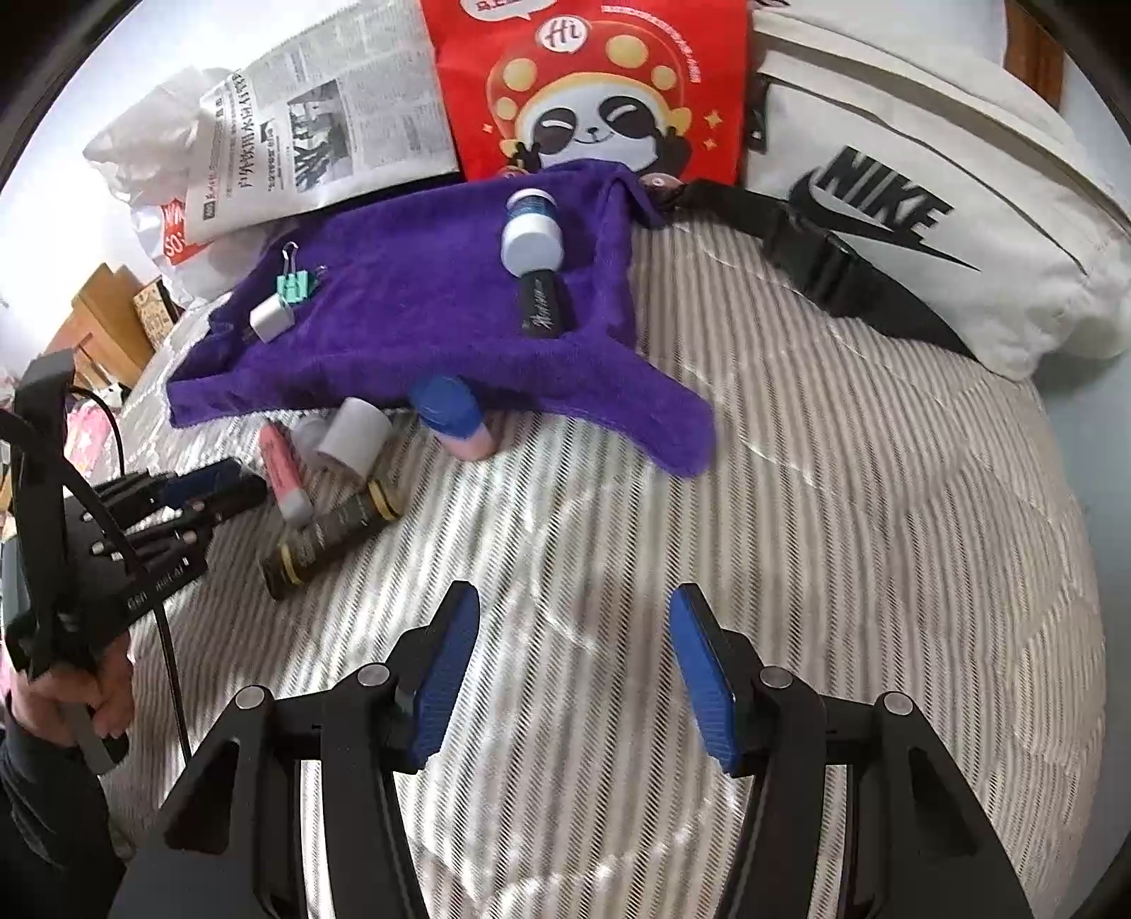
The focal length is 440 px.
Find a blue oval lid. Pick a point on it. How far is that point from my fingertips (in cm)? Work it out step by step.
Where the fingertips would meet: pixel (578, 600), depth ≈ 12.9 cm
Blue oval lid: pixel (445, 404), depth ≈ 16.6 cm
Ahead = object depth − fingertip depth = 16.6 − 12.9 = 3.7 cm
Right of the fingertips ≈ -5.2 cm
Down from the fingertips ≈ -6.7 cm
Total distance = √(ahead² + right² + down²) = √(3.7² + (-5.2)² + (-6.7)²) = 9.3 cm
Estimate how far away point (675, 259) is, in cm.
25.8
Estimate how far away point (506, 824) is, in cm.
11.6
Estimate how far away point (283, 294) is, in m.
0.285
